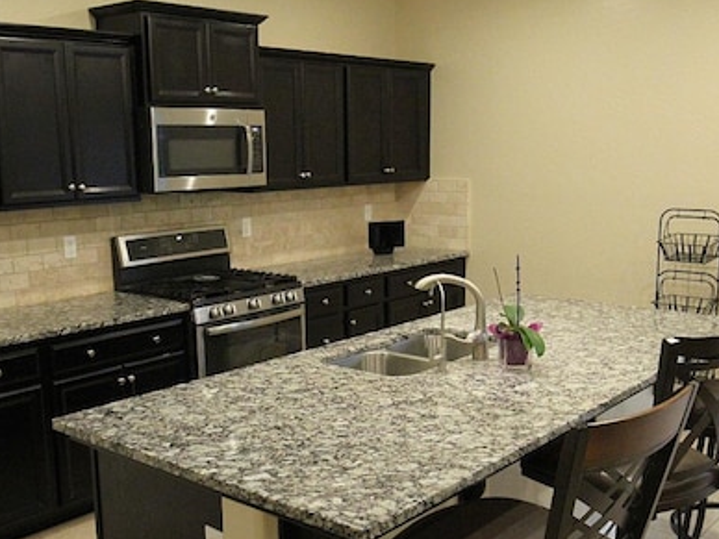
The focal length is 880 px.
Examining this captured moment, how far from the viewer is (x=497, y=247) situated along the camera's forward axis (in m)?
5.92

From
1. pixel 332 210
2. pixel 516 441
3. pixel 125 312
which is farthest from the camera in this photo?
pixel 332 210

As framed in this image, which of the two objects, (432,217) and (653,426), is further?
(432,217)

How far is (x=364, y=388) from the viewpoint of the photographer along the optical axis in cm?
253

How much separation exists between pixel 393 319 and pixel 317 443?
345cm

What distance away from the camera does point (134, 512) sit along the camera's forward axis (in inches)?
90.9

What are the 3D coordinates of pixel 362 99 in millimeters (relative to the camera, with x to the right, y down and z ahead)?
(17, -1086, 5637)

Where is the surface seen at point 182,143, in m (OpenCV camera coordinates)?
(-0.89, -0.63, 4.41)

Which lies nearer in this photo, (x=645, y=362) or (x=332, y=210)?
(x=645, y=362)

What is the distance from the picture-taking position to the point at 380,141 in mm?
5809

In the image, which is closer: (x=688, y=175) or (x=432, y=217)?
(x=688, y=175)

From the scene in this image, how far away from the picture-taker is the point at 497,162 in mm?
5848

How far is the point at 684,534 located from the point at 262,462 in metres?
1.56

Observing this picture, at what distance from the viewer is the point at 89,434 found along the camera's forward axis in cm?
215

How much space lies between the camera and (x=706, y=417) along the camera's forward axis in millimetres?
2238

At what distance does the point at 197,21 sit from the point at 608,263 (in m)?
2.83

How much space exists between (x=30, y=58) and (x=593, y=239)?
340 cm

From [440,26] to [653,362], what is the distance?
12.5 ft

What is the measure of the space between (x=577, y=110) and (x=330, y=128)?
1522mm

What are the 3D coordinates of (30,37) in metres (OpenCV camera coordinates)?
(-1.43, -1.01, 3.84)

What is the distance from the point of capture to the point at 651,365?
8.99 ft

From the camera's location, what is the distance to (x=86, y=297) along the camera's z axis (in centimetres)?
442

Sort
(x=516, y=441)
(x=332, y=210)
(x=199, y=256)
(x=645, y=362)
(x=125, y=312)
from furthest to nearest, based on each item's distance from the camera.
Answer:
(x=332, y=210), (x=199, y=256), (x=125, y=312), (x=645, y=362), (x=516, y=441)
